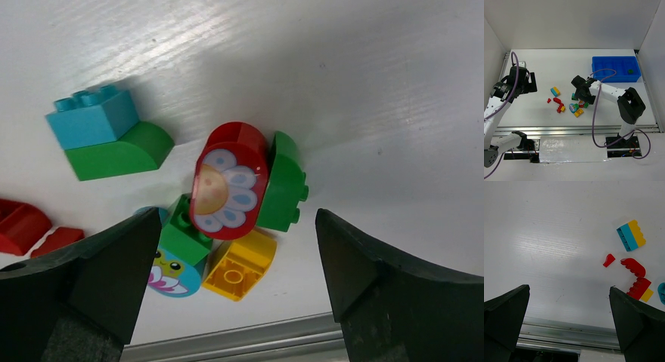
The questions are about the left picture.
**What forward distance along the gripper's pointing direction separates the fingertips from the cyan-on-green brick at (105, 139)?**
29 millimetres forward.

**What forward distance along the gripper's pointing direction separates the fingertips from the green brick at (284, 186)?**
15 millimetres forward.

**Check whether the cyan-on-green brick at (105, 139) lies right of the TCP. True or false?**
false

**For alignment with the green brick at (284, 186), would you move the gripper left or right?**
The green brick at (284, 186)? right.

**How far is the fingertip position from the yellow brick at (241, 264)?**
Roughly 60 millimetres.

